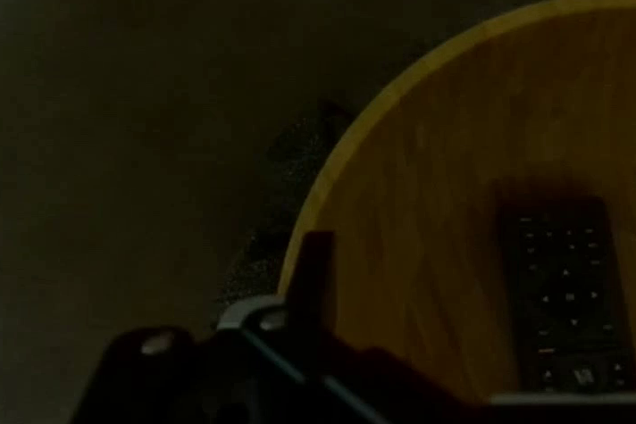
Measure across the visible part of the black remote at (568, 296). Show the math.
Real size ~ 5.7 cm
Edges: (507, 306), (621, 288)
Size in the image = sqrt((621 - 507)**2 + (306 - 288)**2) = 115 px
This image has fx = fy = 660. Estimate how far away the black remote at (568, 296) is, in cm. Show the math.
Distance from the camera = focal length * real size / size in the image = 660 * 5.7 / 115 = 32.7 cm
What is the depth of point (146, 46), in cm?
45.3
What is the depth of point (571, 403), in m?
0.097
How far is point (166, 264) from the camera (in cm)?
43.0
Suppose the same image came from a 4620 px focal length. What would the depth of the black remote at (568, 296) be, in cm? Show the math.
Distance from the camera = focal length * real size / size in the image = 4620 * 5.7 / 115 = 229.0 cm
